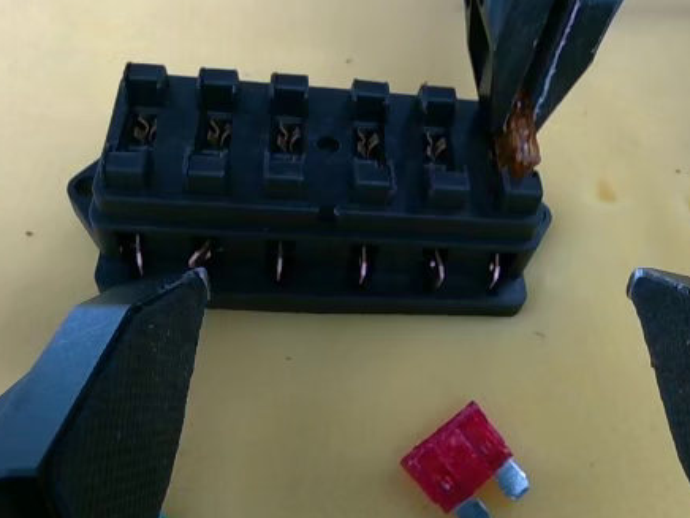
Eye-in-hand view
### In this picture, how far from the camera is the red fuse?
122mm, roughly.

### How wide does the black fuse box located at (318, 200) measure?
The black fuse box located at (318, 200): about 53mm.

### What's the range from the camera to the black fuse box located at (318, 200)?
Depth: 132mm.

### Next: overall length of the black fuse box located at (318, 200).
It measures roughly 111mm.

